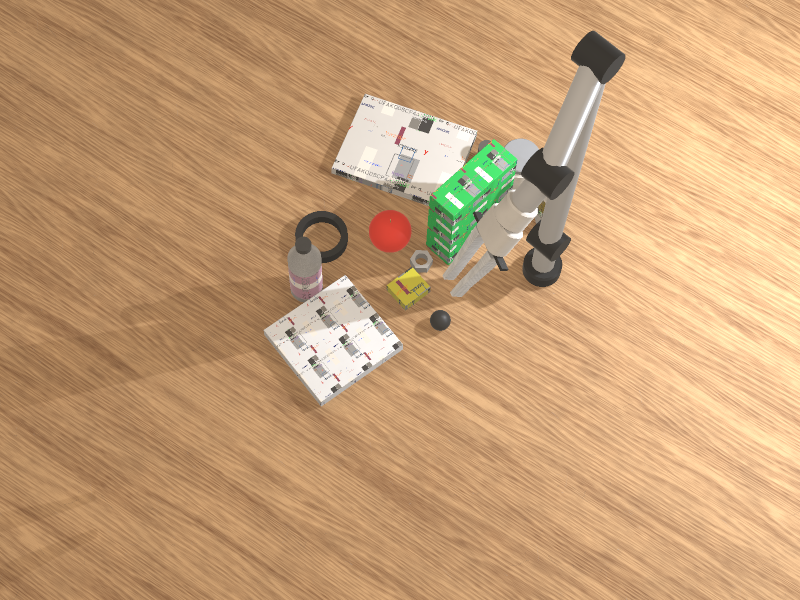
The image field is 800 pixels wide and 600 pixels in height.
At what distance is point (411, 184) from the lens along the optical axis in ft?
10.38

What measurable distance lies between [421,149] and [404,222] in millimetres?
196

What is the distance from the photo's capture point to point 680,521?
291.3 cm

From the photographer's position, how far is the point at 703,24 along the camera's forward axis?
11.040 feet

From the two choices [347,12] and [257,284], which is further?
[347,12]

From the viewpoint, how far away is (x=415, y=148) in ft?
10.50

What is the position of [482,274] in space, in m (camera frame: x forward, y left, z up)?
(2.647, -0.136, 0.042)

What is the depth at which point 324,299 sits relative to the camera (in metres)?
3.06

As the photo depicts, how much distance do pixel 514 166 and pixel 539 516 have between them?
650 mm

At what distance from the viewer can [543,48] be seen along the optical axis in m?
3.33

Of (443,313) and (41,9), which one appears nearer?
(443,313)

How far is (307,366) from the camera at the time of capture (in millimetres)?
2998

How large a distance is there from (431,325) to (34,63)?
100.2cm

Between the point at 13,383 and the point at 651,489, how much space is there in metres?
1.20

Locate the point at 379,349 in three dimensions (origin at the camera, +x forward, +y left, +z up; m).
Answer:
(3.015, 0.039, -0.093)

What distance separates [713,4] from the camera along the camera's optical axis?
3.39 meters

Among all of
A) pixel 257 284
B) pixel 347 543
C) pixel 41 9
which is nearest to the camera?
pixel 347 543

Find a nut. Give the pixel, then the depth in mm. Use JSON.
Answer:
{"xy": [421, 255], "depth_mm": 3114}
